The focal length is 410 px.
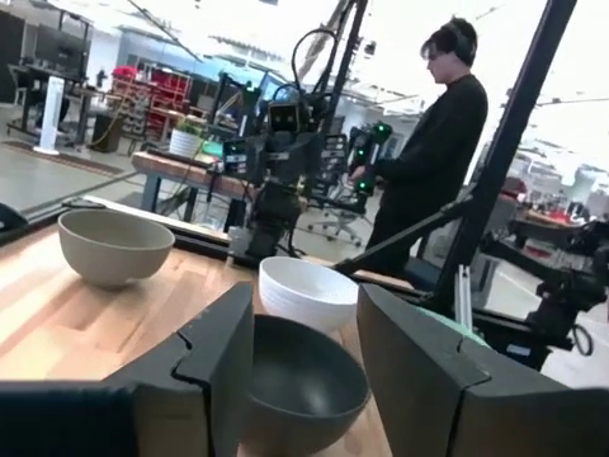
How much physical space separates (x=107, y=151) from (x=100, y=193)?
168.5cm

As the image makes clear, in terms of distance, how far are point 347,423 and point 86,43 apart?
5423mm

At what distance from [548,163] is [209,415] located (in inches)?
198.63

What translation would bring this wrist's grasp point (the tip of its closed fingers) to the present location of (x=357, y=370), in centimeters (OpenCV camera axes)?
(4.6, 11.1, 27.4)

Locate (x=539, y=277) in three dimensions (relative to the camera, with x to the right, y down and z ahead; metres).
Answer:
(0.471, 0.098, 0.855)

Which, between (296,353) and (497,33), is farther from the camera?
(497,33)

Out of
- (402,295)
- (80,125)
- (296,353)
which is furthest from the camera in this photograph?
(80,125)

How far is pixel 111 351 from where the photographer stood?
1.319ft

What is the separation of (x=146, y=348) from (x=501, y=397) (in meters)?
0.429

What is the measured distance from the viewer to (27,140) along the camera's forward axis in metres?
4.584

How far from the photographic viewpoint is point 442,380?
0.067 meters

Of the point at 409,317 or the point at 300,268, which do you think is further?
the point at 300,268

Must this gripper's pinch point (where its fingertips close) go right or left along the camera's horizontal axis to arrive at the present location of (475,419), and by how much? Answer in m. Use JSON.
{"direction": "right", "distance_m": 0.022}

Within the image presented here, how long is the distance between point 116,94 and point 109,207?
15.085ft

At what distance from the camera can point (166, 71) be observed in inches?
185.22

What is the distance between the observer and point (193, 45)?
4.760 meters

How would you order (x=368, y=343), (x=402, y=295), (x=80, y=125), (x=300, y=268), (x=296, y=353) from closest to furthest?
(x=368, y=343)
(x=296, y=353)
(x=300, y=268)
(x=402, y=295)
(x=80, y=125)

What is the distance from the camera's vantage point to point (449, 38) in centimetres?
160.2

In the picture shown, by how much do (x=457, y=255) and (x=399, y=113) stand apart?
4121mm

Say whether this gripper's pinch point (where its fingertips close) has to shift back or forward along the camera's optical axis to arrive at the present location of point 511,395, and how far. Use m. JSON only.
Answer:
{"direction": "back", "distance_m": 0.055}

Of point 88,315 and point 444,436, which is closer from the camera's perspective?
point 444,436

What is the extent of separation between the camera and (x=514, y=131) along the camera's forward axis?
75.0 cm

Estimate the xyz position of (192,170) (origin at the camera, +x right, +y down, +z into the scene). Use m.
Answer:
(-0.482, -0.247, 1.732)

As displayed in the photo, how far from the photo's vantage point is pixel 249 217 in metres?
0.772

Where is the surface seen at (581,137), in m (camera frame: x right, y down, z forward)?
(2.753, -0.904, 4.272)

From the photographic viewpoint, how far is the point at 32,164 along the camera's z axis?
3.943 metres

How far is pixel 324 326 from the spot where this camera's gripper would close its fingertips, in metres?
0.437
